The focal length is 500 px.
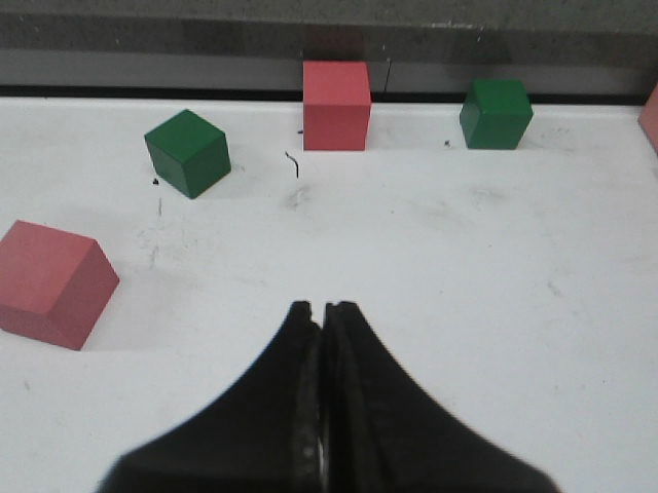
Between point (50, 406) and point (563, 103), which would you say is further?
point (563, 103)

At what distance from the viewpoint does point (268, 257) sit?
0.413m

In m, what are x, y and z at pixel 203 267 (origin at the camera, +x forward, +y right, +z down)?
(0.405, -0.101, 0.035)

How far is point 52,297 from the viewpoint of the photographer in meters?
0.318

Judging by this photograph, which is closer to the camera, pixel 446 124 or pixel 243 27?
pixel 243 27

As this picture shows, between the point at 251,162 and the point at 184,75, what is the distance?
119mm

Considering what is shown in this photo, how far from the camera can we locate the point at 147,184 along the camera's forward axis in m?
0.452

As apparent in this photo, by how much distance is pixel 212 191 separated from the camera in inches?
17.75

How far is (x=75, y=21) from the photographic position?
446 mm

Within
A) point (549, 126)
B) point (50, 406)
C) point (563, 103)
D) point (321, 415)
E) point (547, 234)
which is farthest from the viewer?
point (563, 103)

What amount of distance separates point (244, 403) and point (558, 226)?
433 millimetres

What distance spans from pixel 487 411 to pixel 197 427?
0.328 metres

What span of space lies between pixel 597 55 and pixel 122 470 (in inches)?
21.80

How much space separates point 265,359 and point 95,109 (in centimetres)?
48.8

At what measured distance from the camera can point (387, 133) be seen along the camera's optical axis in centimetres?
50.8

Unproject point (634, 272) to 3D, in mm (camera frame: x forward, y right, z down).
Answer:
(425, 255, 41)

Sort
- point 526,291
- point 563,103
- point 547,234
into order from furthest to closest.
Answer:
point 563,103, point 547,234, point 526,291

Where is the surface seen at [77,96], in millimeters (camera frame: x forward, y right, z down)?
(523, -259, -131)

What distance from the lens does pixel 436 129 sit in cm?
51.4

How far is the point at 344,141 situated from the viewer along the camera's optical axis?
478 mm

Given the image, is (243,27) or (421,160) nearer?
(243,27)

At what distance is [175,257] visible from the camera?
409 mm

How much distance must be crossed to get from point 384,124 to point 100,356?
0.331 m
